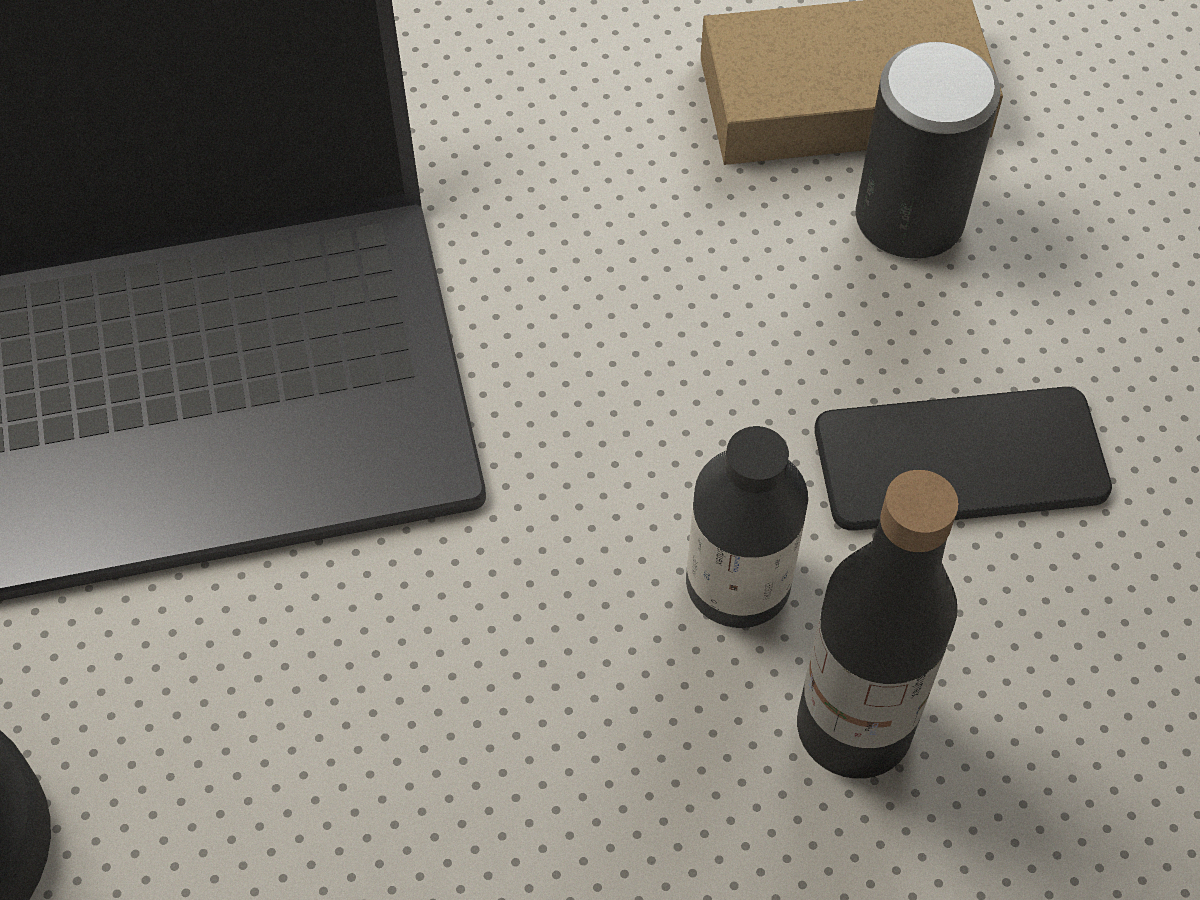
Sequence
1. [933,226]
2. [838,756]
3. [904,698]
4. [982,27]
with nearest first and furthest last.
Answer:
[904,698] → [838,756] → [933,226] → [982,27]

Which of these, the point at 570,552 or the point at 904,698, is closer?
the point at 904,698

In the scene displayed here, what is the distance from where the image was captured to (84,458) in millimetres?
1072

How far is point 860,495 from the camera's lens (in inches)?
42.06

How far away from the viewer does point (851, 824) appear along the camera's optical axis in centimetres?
97.9

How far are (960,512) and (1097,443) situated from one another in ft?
0.301

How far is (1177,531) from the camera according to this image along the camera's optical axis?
1.068m

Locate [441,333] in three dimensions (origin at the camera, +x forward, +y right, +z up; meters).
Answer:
(1.117, -0.091, 0.067)

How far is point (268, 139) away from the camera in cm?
111.7

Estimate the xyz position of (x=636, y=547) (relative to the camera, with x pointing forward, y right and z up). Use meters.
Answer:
(1.060, 0.020, -0.053)

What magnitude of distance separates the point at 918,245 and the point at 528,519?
286mm

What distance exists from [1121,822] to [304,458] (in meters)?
0.470

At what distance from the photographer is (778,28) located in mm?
1204

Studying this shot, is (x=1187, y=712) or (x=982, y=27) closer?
(x=1187, y=712)

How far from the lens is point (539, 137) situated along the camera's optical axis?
1.209 metres

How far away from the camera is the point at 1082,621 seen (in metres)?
1.039

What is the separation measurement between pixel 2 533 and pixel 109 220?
0.198m
